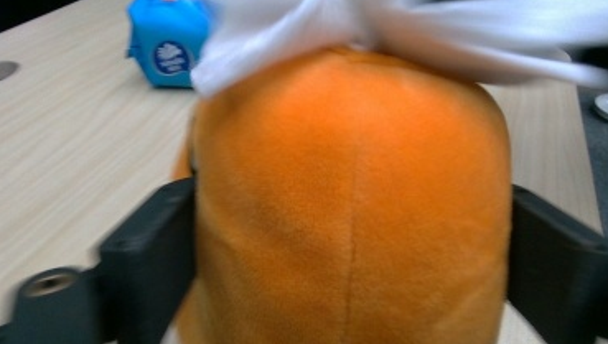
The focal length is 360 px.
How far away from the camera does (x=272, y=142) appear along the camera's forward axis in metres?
0.07

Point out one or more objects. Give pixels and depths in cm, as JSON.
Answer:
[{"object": "orange plush ball", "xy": [353, 180], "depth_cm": 6.5}, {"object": "tissue", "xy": [304, 17], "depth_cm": 7.0}]

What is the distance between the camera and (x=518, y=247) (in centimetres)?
7.9

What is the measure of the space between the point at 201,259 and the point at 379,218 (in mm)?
40

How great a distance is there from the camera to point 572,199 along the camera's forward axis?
8.41 inches

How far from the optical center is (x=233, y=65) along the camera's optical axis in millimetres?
71

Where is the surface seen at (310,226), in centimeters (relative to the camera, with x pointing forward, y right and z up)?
(6.6, 0.1, -1.0)

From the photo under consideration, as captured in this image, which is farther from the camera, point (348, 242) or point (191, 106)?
point (191, 106)

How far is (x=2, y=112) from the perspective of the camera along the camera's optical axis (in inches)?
11.85

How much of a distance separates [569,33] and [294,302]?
0.07m

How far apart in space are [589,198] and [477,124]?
0.653ft

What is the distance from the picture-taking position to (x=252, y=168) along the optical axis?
0.07m

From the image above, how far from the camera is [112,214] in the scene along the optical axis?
21.8 cm

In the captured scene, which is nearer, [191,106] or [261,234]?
[261,234]

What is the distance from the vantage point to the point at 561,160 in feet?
0.78

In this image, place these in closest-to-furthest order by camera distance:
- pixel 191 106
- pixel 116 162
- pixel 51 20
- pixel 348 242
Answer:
pixel 348 242, pixel 116 162, pixel 191 106, pixel 51 20

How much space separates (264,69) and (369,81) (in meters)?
0.02

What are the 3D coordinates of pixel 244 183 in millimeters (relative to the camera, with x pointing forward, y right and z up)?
(70, -12, -2)
